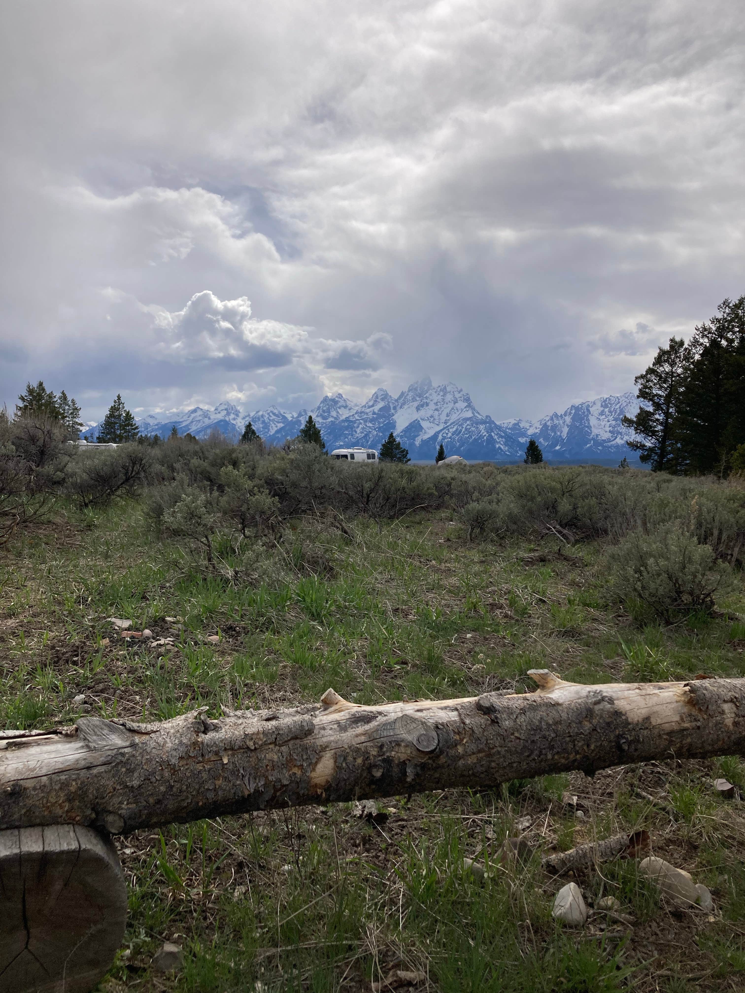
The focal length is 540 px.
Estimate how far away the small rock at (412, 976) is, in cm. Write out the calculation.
Opposite edges: (396, 977), (425, 978)
True size ~ 9.8 cm
Apparent size = sqrt((425 - 396)**2 + (978 - 977)**2) = 29 px
Depth = focal length * true size / apparent size = 540 * 9.8 / 29 = 182.5 cm
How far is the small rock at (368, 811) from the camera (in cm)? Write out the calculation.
Opposite edges: (354, 805), (388, 817)
True size ~ 18.2 cm
Apparent size = sqrt((388 - 354)**2 + (817 - 805)**2) = 36 px
Depth = focal length * true size / apparent size = 540 * 18.2 / 36 = 273.0 cm
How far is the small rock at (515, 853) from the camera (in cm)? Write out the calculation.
Opposite edges: (495, 855), (532, 855)
True size ~ 15.6 cm
Apparent size = 532 - 495 = 37 px
Depth = focal length * true size / apparent size = 540 * 15.6 / 37 = 227.7 cm
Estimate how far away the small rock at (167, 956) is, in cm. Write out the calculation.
Opposite edges: (152, 959), (183, 959)
True size ~ 10.8 cm
Apparent size = 183 - 152 = 31 px
Depth = focal length * true size / apparent size = 540 * 10.8 / 31 = 188.1 cm
